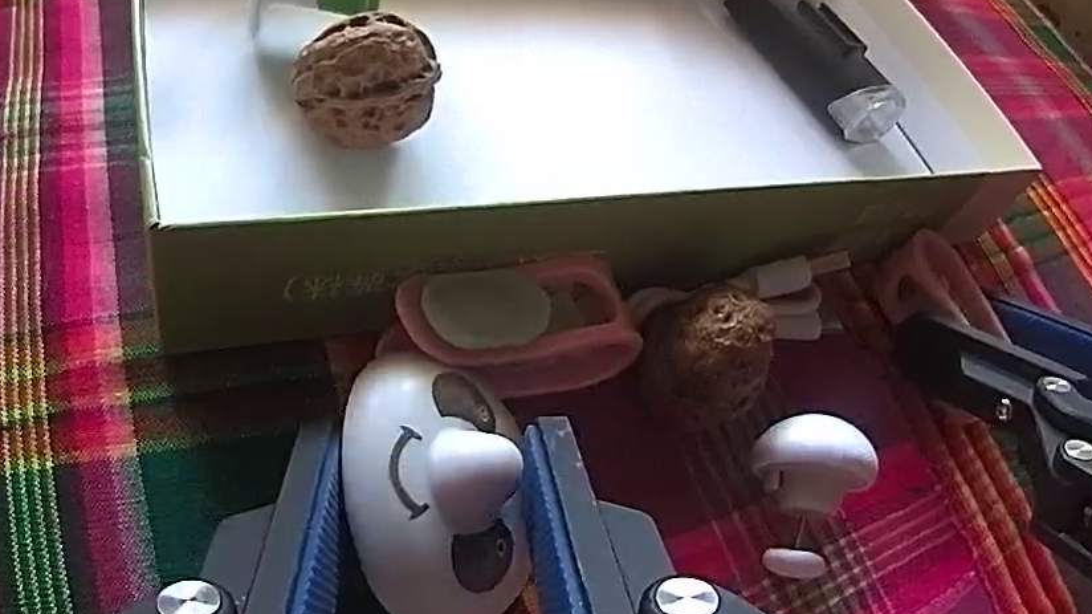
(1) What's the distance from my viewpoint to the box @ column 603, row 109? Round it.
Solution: Around 21 cm
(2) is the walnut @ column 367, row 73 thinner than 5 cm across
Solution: Yes
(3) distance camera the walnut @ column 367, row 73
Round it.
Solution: Around 16 cm
